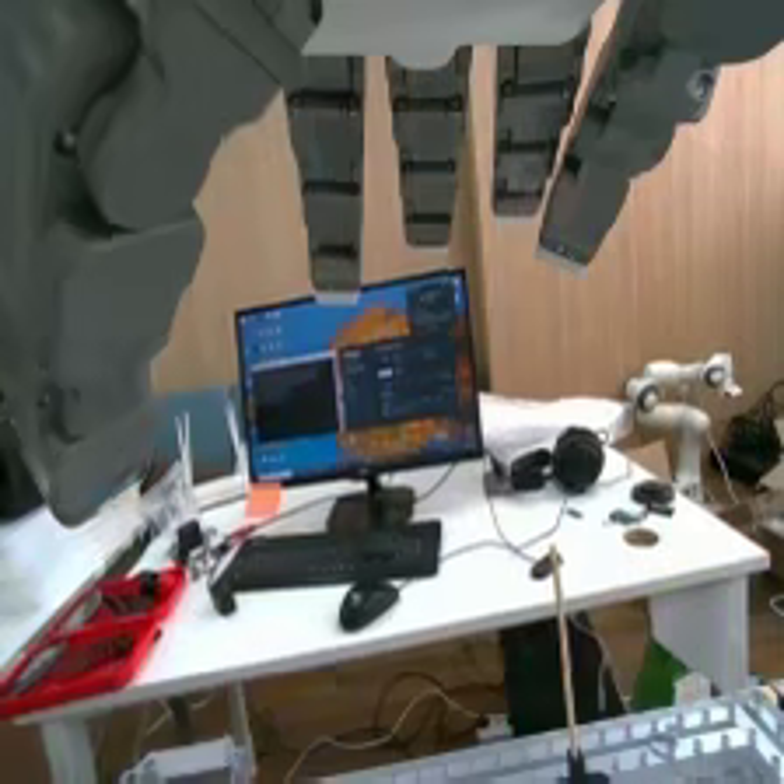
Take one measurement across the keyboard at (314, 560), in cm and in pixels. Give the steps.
Physical size ≈ 43.7 cm
Endpoints: (224, 570), (439, 548)
Size in the image = √((439 − 224)² + (570 − 548)²) = 216 px
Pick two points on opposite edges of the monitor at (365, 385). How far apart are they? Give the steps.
Physical size ≈ 54.0 cm
Endpoints: (242, 399), (475, 374)
Size in the image = √((475 − 242)² + (399 − 374)²) = 234 px
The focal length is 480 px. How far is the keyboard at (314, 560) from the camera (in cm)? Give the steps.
Distance = focal length × physical size / size in the image = 480 × 43.7 / 216 = 97.1 cm
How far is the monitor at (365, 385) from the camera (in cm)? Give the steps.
Distance = focal length × physical size / size in the image = 480 × 54.0 / 234 = 110.8 cm
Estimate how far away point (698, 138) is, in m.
2.528
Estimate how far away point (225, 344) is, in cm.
272.1
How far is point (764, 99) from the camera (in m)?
2.561
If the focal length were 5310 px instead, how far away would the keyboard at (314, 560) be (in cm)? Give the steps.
Distance = focal length × physical size / size in the image = 5310 × 43.7 / 216 = 1074.3 cm
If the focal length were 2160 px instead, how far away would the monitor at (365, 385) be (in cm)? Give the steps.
Distance = focal length × physical size / size in the image = 2160 × 54.0 / 234 = 498.5 cm
